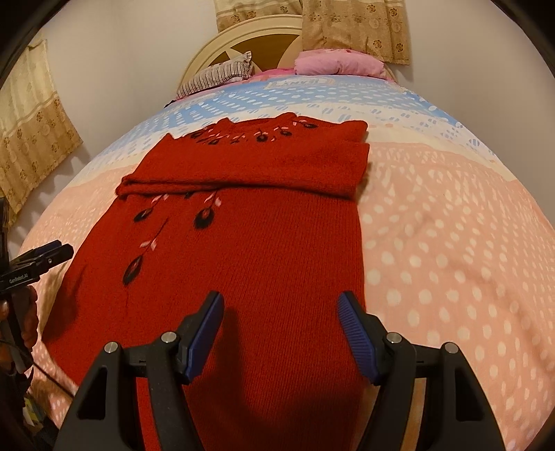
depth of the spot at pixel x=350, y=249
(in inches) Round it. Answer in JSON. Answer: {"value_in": 6}
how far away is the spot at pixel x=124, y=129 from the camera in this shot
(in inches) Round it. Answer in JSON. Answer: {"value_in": 62}
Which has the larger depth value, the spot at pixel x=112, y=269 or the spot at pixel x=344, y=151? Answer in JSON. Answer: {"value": "spot at pixel x=344, y=151"}
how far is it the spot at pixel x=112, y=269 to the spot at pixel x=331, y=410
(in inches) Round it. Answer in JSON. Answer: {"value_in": 9}
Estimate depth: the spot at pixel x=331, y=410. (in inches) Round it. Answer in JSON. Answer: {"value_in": 3}
